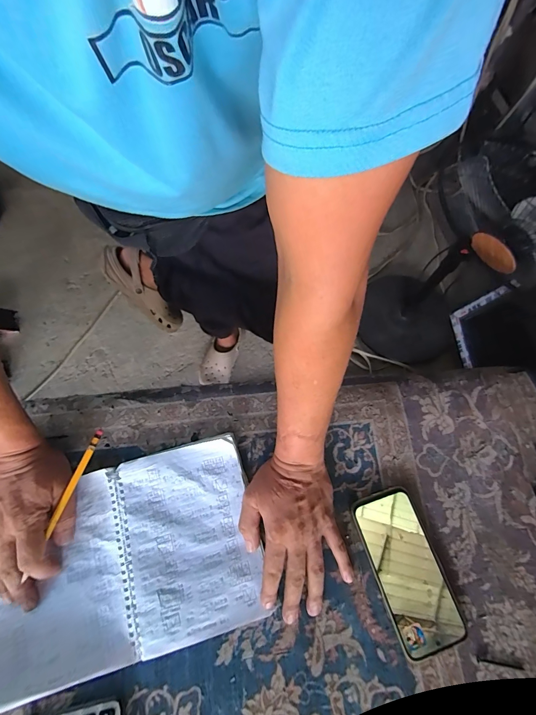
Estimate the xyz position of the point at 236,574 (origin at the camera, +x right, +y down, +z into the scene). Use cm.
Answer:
(-3.6, 24.5, 37.7)

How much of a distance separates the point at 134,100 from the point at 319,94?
0.420 ft

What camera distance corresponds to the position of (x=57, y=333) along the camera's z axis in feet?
4.251

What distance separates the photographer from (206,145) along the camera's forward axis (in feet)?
0.839

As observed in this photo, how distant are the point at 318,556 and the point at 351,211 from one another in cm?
35.0

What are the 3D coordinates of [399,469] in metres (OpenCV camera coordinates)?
(0.167, 0.143, 0.425)

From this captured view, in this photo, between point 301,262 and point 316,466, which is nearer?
point 301,262

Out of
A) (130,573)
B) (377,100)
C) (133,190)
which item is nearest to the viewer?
(377,100)

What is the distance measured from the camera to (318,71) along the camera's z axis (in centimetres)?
13.3

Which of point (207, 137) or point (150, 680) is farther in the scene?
point (150, 680)

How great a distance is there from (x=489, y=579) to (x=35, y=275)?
1684 mm

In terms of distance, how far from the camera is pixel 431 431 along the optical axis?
0.439 meters

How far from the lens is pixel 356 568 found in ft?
1.267

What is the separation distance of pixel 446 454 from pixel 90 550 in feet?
1.466

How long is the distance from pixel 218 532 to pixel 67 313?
1.248 metres

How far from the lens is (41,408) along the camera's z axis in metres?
0.441

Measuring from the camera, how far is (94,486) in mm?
404

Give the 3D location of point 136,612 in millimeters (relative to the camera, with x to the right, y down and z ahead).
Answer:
(-140, 271, 356)

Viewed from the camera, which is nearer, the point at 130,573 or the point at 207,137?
the point at 207,137

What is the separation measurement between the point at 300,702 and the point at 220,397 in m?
0.334

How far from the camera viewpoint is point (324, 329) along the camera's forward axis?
233 mm

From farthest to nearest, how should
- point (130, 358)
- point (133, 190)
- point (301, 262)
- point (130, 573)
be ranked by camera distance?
point (130, 358) > point (130, 573) > point (133, 190) > point (301, 262)

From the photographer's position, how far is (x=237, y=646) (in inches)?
14.15
